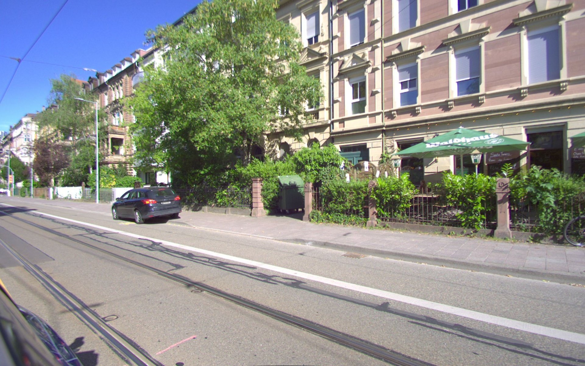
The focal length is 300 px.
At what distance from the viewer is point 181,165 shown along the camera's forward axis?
1792cm

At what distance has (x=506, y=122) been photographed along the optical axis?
40.3 ft

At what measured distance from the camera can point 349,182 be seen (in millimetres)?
10489

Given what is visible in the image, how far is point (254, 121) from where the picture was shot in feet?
40.6

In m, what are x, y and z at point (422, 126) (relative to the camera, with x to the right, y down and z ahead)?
(6.39, -2.54, 14.44)

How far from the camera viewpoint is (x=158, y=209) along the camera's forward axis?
1216 cm

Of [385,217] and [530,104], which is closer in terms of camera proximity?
[385,217]

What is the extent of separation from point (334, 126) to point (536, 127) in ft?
29.9

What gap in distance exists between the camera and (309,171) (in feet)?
35.6

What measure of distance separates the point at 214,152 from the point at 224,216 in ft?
11.0

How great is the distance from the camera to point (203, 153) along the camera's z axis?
53.8 feet

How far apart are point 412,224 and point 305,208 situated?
5.77 meters

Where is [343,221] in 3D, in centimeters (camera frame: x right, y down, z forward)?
(191, 133, 1044)

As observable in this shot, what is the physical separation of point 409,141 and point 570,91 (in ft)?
19.6

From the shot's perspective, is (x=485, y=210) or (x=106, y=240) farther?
(x=106, y=240)

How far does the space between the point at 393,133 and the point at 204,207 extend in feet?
34.4

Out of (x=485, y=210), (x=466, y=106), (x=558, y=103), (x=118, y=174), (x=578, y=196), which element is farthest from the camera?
(x=118, y=174)

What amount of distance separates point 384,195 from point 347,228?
5.32ft

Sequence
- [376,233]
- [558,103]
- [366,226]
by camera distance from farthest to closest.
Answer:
[558,103]
[366,226]
[376,233]

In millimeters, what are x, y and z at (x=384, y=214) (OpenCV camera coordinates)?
(3066, 1004, 9668)

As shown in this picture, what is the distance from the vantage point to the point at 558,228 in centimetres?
691

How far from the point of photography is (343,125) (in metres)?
17.2
